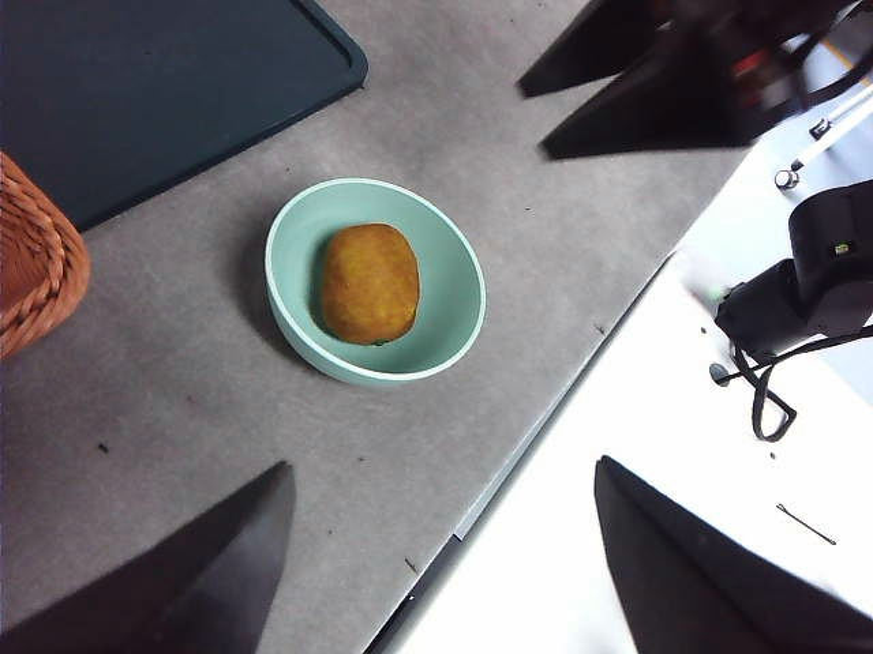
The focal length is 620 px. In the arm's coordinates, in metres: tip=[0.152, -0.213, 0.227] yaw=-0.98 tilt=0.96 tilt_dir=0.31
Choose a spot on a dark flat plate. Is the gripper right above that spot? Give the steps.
Dark flat plate: at (150, 81)
Going straight down, the gripper lands at: (284, 609)
Error right in the image ≈ -0.121 m
Error up in the image ≈ 0.283 m
Image right, in the arm's axes = (cos(yaw), sin(yaw)) = (cos(-0.98), sin(-0.98)) = (0.557, -0.830)
Image up, in the arm's axes = (-sin(yaw), cos(yaw)) = (0.830, 0.557)
Move = error right · image right + error up · image up = -0.121 · (0.557, -0.830) + 0.283 · (0.830, 0.557) = (0.167, 0.258) m
Goal = tip + move = (0.152, -0.213) + (0.167, 0.258) = (0.319, 0.045) m
Distance to move = √(0.167² + 0.258²) = 0.307 m
Lined up (within 0.02 m)? 0.307 ≥ 0.02, so no
